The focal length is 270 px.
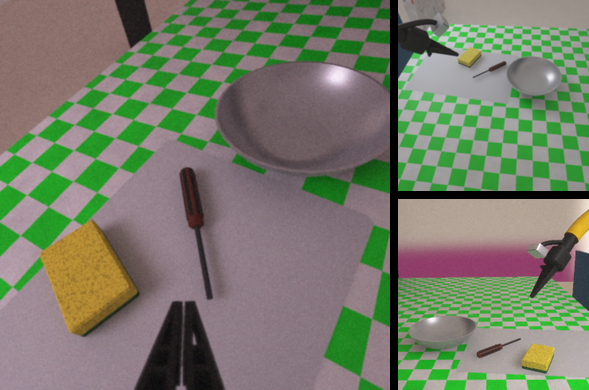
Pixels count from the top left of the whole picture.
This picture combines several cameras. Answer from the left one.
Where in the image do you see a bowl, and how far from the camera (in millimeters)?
(305,118), 340 millimeters

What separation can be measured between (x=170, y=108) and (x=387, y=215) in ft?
0.997

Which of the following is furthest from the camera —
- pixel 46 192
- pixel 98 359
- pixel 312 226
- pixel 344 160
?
pixel 46 192

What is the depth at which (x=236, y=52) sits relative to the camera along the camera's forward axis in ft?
1.542

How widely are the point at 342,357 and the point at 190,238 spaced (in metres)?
0.153

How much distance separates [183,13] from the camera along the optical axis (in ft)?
1.982

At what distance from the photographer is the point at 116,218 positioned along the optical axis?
0.296 metres

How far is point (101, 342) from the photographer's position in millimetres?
223

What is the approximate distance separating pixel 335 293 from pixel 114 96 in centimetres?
41.5

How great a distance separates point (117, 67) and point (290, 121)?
0.345m

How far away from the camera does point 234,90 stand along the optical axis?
1.106ft

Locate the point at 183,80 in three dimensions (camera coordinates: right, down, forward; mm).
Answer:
(-20, -190, 442)

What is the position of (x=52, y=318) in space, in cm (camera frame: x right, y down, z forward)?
(-12.9, 11.2, 24.1)

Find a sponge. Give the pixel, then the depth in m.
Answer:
(88, 279), 0.232 m

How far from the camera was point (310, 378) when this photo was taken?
190 mm

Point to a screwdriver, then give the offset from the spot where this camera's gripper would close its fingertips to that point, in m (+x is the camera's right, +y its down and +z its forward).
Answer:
[195, 219], offset (0.005, -0.023, 0.153)

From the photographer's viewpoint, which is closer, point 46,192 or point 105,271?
point 105,271

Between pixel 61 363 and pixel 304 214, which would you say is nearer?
pixel 61 363

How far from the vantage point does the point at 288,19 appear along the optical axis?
0.515 m

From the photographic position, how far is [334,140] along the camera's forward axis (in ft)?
1.020
